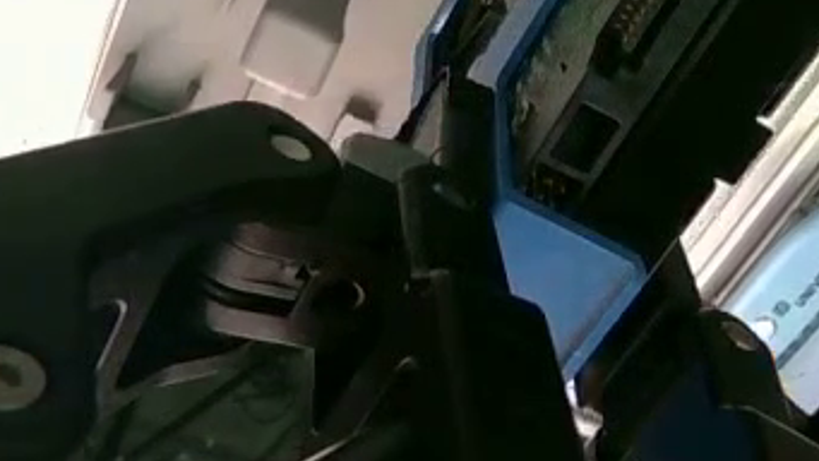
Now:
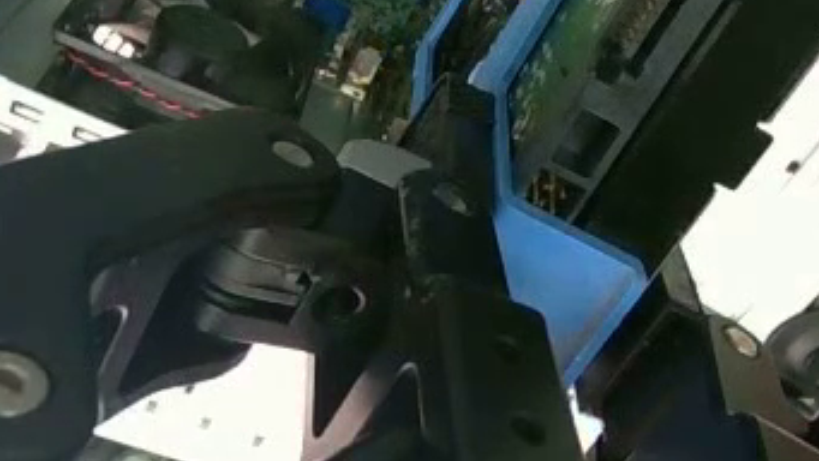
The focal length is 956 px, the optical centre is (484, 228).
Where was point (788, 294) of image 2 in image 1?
out of view
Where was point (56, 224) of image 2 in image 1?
on the gripper
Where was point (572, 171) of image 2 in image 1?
moved
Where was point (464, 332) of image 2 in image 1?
on the gripper
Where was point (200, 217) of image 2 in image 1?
on the gripper
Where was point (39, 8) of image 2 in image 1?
out of view
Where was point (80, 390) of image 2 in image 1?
on the gripper
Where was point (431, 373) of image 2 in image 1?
on the gripper
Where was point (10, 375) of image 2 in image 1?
on the gripper
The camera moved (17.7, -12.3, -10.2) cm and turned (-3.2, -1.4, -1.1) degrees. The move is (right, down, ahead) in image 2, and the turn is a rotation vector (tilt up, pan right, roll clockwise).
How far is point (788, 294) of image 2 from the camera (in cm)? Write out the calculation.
In image 1: out of view, so can't triangulate
Depth by eye ≈ 61.9 cm
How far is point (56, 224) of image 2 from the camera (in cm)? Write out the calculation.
In image 1: it moves with the camera, so can't triangulate
Depth by eye ≈ 8.5 cm
